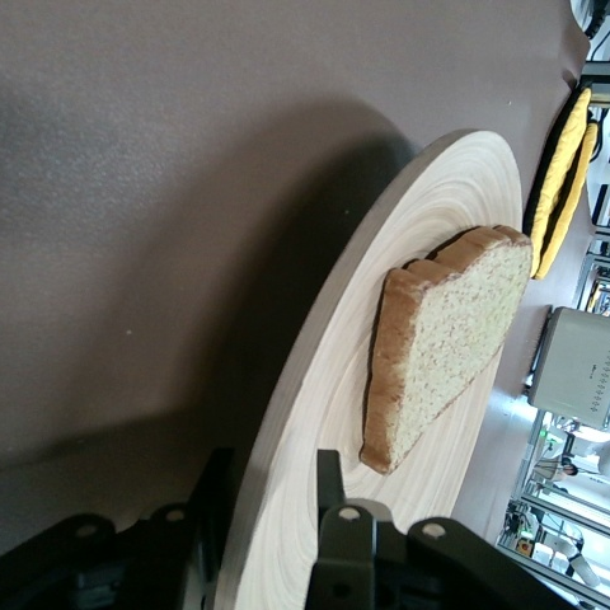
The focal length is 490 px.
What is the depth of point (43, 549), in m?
0.102
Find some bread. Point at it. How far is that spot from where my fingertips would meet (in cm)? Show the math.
Where the fingertips would meet: pixel (275, 496), depth ≈ 16.4 cm
Bread: pixel (447, 310), depth ≈ 24.2 cm
Ahead = object depth - fingertip depth = 24.2 - 16.4 = 7.8 cm
Right of the fingertips ≈ 8.0 cm
Down from the fingertips ≈ -6.2 cm
Total distance = sqrt(ahead^2 + right^2 + down^2) = sqrt(7.8^2 + 8.0^2 + (-6.2)^2) = 12.8 cm
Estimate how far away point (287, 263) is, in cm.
18.9
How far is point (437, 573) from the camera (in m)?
0.102
